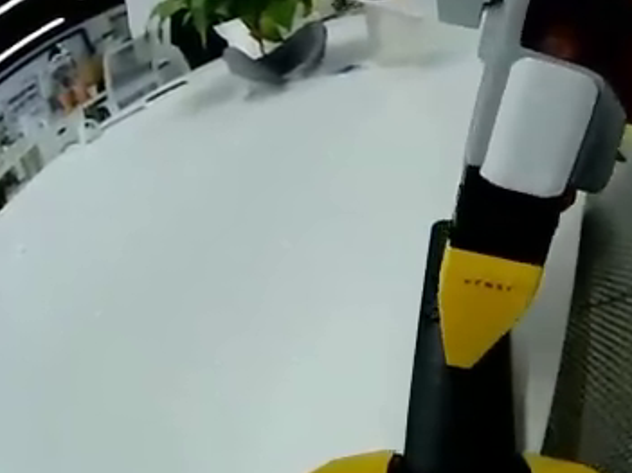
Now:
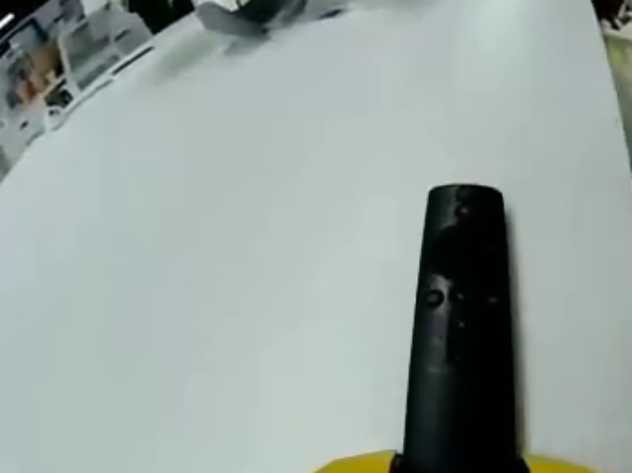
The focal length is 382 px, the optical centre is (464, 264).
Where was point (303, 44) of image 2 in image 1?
[320, 94]
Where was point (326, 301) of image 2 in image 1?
[269, 319]
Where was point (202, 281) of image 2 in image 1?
[178, 291]
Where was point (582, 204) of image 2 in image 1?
hidden
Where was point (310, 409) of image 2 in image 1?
[233, 405]
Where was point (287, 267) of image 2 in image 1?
[246, 288]
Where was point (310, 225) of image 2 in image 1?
[273, 256]
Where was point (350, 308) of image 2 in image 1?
[285, 327]
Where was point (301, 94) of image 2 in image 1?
[298, 143]
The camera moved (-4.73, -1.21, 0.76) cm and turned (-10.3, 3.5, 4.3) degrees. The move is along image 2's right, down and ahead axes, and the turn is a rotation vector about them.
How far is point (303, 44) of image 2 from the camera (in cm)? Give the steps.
Match in image 1: (320, 94)
Lens distortion: too large to triangulate
Depth ≈ 36.8 cm
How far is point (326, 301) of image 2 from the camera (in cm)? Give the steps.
Match in image 1: (269, 319)
Lens distortion: too large to triangulate
Depth ≈ 16.6 cm
